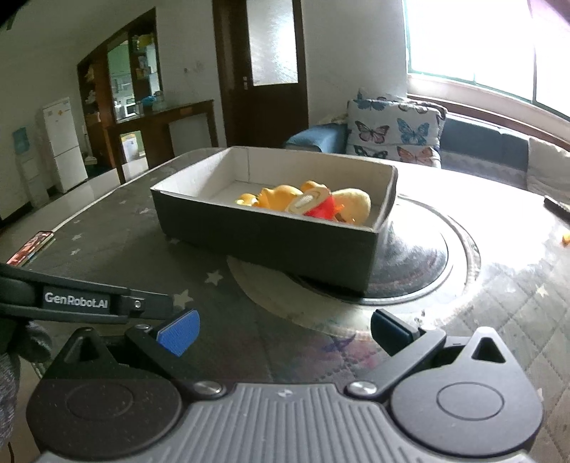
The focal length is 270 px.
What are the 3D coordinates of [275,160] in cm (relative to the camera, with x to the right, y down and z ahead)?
(-1.7, -14.0, 41.4)

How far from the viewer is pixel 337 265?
24.1 centimetres

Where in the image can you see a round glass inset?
(427,256)

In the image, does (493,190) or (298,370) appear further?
(493,190)

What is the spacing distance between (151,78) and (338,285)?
3.630 meters

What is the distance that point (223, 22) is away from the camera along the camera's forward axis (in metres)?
1.739

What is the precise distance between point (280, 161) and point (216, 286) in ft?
0.786

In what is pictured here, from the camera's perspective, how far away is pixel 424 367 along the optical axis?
0.070 meters

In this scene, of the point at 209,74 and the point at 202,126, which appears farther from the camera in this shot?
the point at 202,126

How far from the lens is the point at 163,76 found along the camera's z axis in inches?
88.70

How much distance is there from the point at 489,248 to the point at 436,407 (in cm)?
34.6

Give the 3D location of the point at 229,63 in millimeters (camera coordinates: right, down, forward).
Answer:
(-538, -1725, 2024)

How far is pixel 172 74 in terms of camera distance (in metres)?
2.208

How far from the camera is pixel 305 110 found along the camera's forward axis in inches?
76.58

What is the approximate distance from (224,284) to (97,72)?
4747 mm

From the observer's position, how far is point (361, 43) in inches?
56.97

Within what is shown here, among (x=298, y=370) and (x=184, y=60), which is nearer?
(x=298, y=370)

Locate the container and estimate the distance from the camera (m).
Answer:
(270, 232), 0.251 m

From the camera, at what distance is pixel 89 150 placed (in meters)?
3.447
